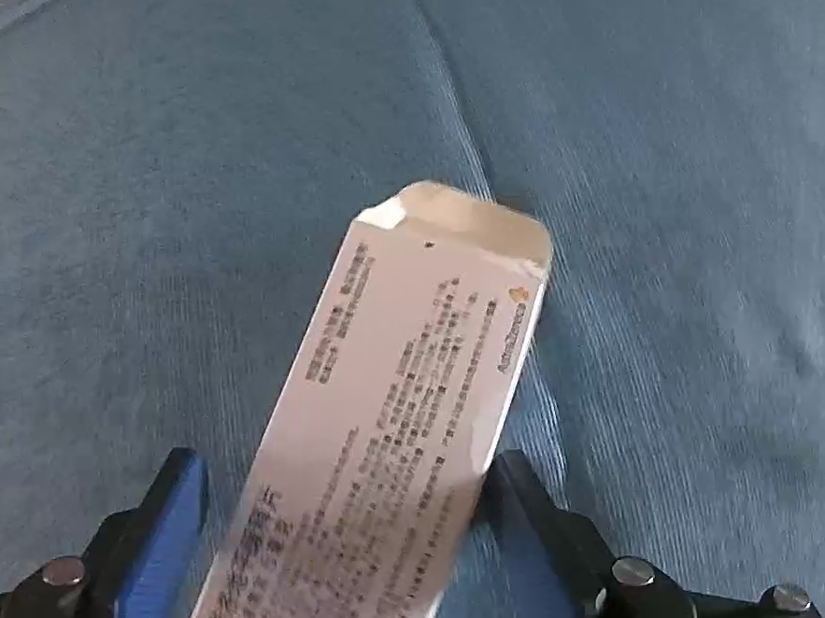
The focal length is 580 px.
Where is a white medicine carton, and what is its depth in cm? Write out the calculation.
Pixel: (397, 443)
Edges: (276, 403), (482, 485)
Span in the image = √((482 - 276)² + (485 - 403)²) = 222 px
Real span ≈ 4.4 cm
Distance from the camera = focal length · real span / span in the image = 580 · 4.4 / 222 = 11.5 cm
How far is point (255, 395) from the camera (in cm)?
13.6
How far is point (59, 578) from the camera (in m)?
0.073
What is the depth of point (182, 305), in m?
0.146
